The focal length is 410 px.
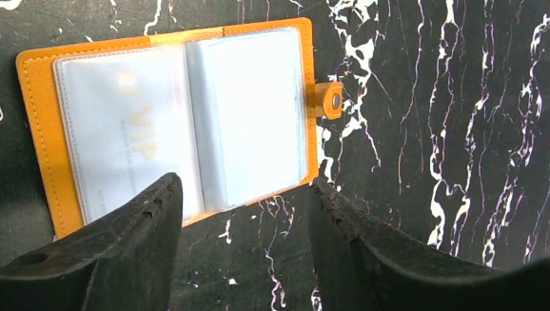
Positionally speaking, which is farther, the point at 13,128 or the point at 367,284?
the point at 13,128

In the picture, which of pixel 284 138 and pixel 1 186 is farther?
pixel 284 138

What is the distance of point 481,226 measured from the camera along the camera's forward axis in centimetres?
43.6

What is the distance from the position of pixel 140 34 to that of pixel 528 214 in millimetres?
488

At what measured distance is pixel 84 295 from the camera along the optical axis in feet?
0.20

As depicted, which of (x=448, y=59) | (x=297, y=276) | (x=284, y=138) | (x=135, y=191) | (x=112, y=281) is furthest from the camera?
(x=448, y=59)

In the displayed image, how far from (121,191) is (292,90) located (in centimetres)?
10.9

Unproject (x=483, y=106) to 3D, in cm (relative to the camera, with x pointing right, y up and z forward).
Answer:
(19.2, 4.6, 38.7)

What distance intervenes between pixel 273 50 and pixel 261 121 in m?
0.04

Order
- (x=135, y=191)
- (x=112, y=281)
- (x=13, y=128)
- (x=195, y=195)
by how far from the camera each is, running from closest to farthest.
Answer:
1. (x=112, y=281)
2. (x=13, y=128)
3. (x=135, y=191)
4. (x=195, y=195)

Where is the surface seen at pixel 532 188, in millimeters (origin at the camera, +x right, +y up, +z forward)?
(293, -37, 487)

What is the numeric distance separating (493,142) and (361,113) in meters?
0.19

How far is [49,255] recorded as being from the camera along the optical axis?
0.239 ft

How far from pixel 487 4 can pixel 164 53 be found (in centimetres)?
29.8

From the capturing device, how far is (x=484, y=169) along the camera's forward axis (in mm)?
414

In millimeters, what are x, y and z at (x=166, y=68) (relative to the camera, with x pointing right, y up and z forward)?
(-53, 42, 193)

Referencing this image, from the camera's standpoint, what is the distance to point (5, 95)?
0.17 m

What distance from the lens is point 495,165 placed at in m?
0.42

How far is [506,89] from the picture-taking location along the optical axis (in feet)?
1.33

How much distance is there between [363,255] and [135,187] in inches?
5.78

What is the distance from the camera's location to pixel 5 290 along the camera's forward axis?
0.142ft

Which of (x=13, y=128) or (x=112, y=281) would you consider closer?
(x=112, y=281)

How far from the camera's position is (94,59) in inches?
6.79
